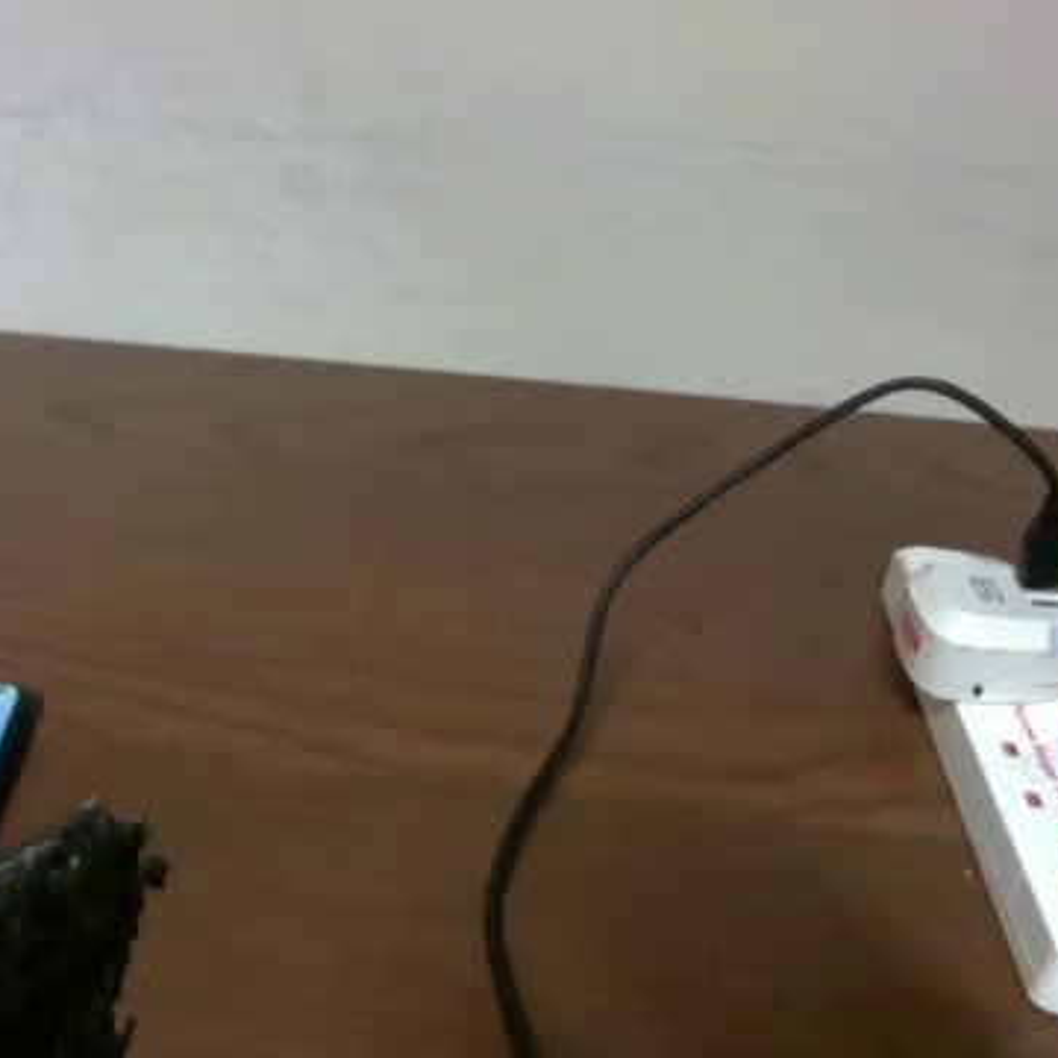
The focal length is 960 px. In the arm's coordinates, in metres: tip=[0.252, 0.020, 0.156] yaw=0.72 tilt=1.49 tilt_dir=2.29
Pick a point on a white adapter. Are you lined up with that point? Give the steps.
White adapter: pixel (1006, 648)
Spot straight below the gripper: below the picture
Error right in the picture ≈ 0.152 m
Error up in the picture ≈ 0.196 m
Picture right, in the arm's axes = (cos(yaw), sin(yaw)) = (cos(0.72), sin(0.72)) = (0.752, 0.659)
Picture up, in the arm's axes = (-sin(yaw), cos(yaw)) = (-0.659, 0.752)
Move = error right × picture right + error up × picture up = 0.152 × (0.752, 0.659) + 0.196 × (-0.659, 0.752) = (-0.015, 0.248) m
New position = tip + move = (0.252, 0.020) + (-0.015, 0.248) = (0.237, 0.268) m
Distance to move = √((-0.015)² + 0.248²) = 0.248 m
Lined up (within 0.02 m)? 0.248 ≥ 0.02, so no
